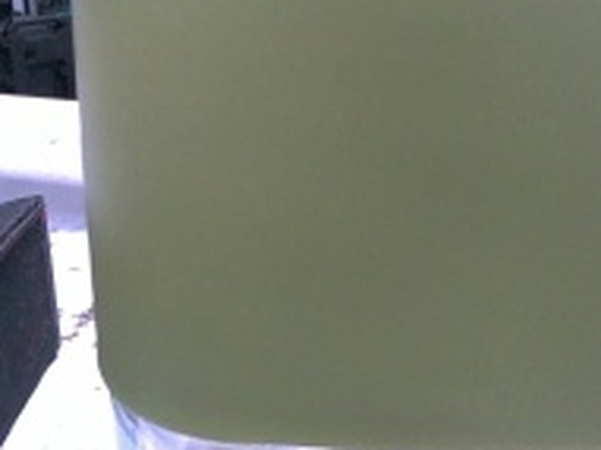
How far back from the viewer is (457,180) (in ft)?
0.137

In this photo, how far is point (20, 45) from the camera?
1810mm

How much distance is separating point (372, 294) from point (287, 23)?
1.8cm

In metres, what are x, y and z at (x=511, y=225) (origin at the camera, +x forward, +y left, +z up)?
(0.043, -0.013, 0.000)

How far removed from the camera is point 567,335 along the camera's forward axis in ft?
0.148

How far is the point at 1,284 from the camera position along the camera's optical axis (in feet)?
0.248

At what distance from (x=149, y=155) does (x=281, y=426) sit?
2.1cm

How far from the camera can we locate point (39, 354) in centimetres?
8.7

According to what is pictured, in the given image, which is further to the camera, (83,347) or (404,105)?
(83,347)

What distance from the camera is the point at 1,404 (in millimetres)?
77

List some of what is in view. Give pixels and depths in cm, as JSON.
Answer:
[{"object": "jar", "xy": [454, 124], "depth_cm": 4.0}]

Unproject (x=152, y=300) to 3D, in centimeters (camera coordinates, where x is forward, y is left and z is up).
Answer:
(4.7, 1.0, -0.5)

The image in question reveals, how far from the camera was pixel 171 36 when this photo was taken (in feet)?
0.132

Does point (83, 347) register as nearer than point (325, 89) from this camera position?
No

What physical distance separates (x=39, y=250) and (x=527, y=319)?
62 mm

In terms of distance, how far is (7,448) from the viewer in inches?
6.43

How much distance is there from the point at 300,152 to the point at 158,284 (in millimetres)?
14

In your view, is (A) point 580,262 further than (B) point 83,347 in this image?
No
